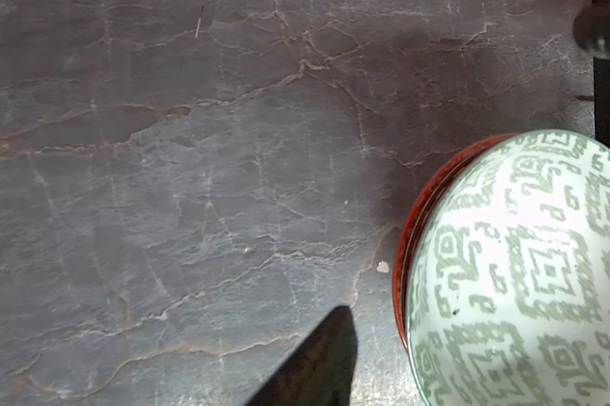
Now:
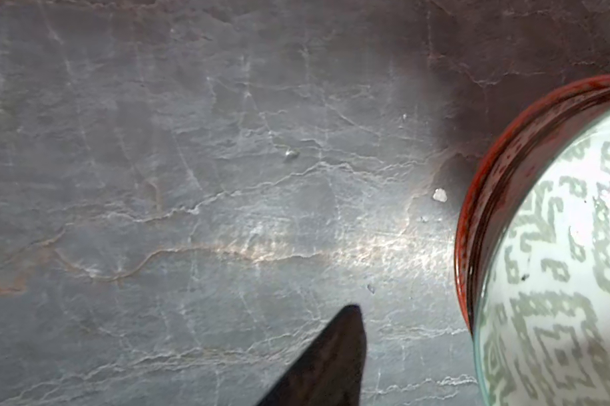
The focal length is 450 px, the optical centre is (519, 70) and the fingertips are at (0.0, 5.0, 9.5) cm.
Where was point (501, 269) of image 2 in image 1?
[433, 304]
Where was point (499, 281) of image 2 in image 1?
[431, 314]
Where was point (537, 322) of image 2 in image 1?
[470, 349]
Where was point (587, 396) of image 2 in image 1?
[517, 401]
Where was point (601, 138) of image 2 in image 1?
[501, 185]
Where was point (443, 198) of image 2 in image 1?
[385, 269]
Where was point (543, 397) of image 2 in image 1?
[477, 403]
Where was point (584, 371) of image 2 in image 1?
[514, 383]
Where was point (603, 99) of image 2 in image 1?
[489, 150]
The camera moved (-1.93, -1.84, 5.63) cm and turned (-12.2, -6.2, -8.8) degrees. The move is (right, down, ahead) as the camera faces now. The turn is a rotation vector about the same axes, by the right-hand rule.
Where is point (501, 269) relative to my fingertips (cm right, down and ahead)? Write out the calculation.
Match in image 1: (433, 304)
Lens distortion: small
With the camera's turn undone = (433, 304) rotated by (12.2, 6.2, 8.8) degrees = (463, 180)
Disparity in y = 180 - 269 = -89 px
Pixels from centre = 180 - 70 = 110 px
Depth = (focal length · move down - pixels from centre · move ahead) / disparity = (450 · (-1.84) - 110 · 5.63) / (-89) = (-828 - 619.3) / (-89) = -1447.3 / (-89) = 16.3 cm
Right of the camera ≈ -0.6 cm
Down from the camera ≈ 6.7 cm
Offset = (right, down, depth) - fingertips = (-0.6, 6.7, 16.3) - (0.0, 5.0, 9.5) = (-0.6, 1.7, 6.8) cm
If I closed now, would that point be between the fingertips? no
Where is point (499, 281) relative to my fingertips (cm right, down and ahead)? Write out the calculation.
Match in image 1: (431, 314)
Lens distortion: small
With the camera's turn undone = (431, 314) rotated by (12.2, 6.2, 8.8) degrees = (460, 188)
Disparity in y = 188 - 281 = -93 px
Pixels from centre = 188 - 70 = 118 px
Depth = (focal length · move down - pixels from centre · move ahead) / disparity = (450 · (-1.84) - 118 · 5.63) / (-93) = (-828 - 664.34) / (-93) = -1492.34 / (-93) = 16.0 cm
Right of the camera ≈ -0.7 cm
Down from the camera ≈ 7.0 cm
Offset = (right, down, depth) - fingertips = (-0.7, 7.0, 16.0) - (0.0, 5.0, 9.5) = (-0.7, 2.0, 6.5) cm
If I closed now, would that point be between the fingertips? no
